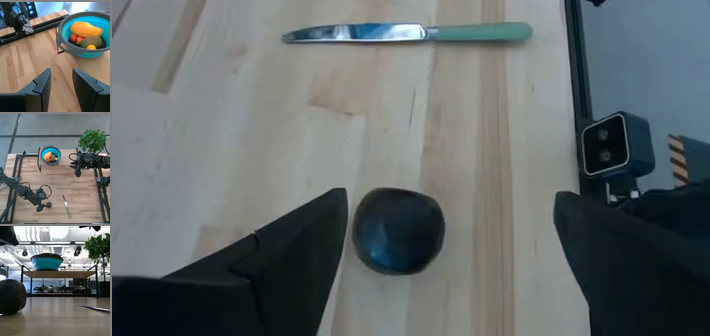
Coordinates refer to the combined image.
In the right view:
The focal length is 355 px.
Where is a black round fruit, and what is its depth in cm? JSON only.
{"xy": [399, 229], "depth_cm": 19.7}
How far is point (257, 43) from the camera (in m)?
0.262
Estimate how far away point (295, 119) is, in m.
0.250
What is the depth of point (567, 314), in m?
0.258
